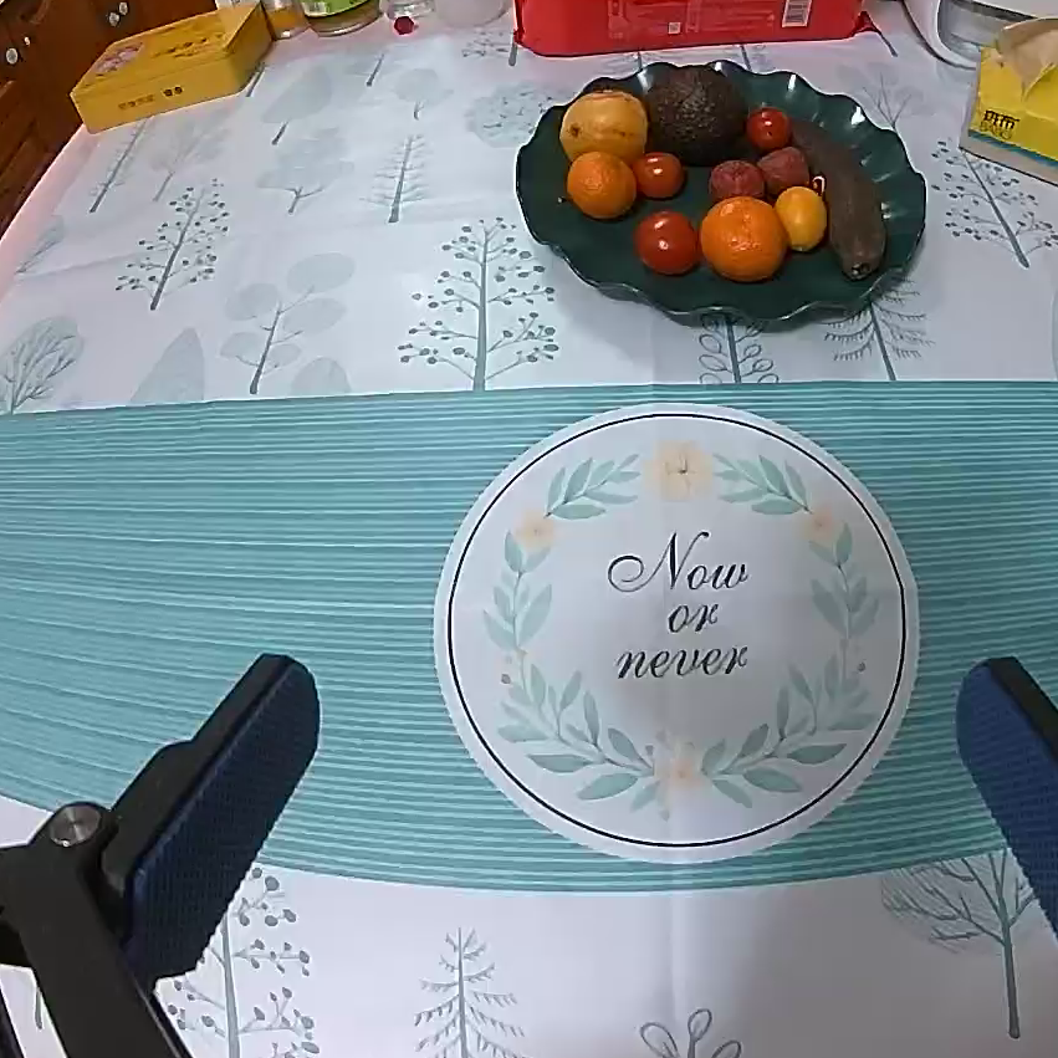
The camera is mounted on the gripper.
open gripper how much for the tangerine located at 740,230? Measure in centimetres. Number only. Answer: 5
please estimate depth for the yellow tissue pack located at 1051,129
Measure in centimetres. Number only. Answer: 43
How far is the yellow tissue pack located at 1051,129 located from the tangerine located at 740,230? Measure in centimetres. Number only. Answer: 26
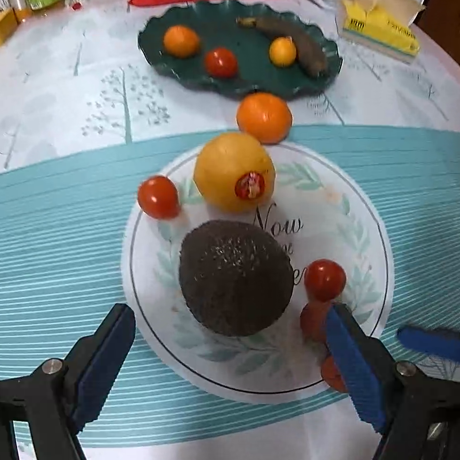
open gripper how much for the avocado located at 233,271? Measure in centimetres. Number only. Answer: 6
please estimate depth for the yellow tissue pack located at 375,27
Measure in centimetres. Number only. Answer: 32
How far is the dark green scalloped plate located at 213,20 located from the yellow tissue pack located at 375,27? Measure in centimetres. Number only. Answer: 25
